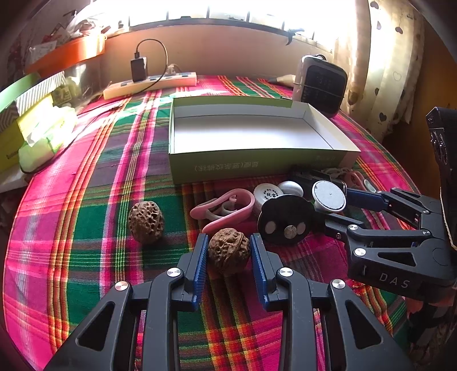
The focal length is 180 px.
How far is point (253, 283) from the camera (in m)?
0.11
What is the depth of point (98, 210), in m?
0.13
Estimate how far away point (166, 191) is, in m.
0.15
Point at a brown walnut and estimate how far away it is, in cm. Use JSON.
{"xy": [229, 251], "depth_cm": 10.1}
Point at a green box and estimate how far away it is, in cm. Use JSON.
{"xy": [221, 137], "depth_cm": 21.8}
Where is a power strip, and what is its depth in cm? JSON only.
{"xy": [184, 79], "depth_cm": 35.8}
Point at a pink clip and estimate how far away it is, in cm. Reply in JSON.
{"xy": [229, 218], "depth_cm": 12.4}
